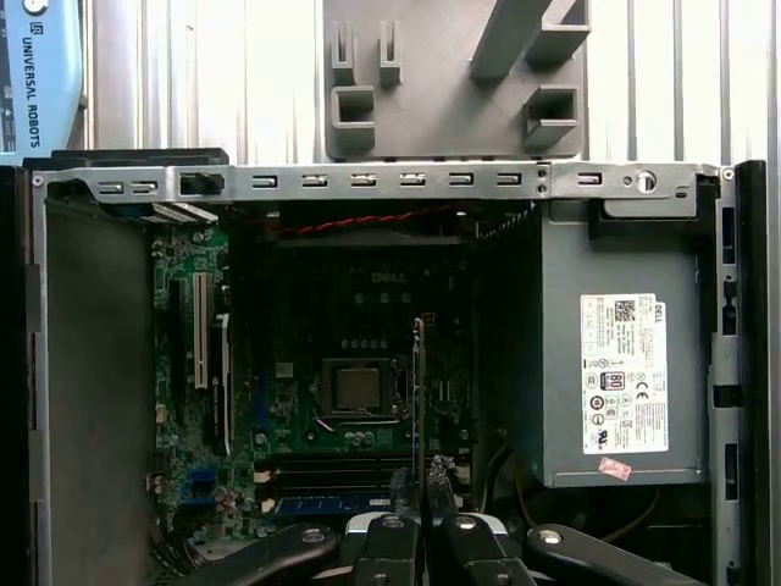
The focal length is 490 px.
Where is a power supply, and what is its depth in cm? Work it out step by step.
Location: (622, 368)
Endpoints: (594, 241), (594, 484)
Size in pixels = 484 - 241 = 243 px
Physical size ~ 11.8 cm
Depth = focal length * physical size / size in pixels = 490 * 11.8 / 243 = 23.8 cm
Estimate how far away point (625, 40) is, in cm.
39.0
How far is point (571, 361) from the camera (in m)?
0.23
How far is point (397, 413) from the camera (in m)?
0.37
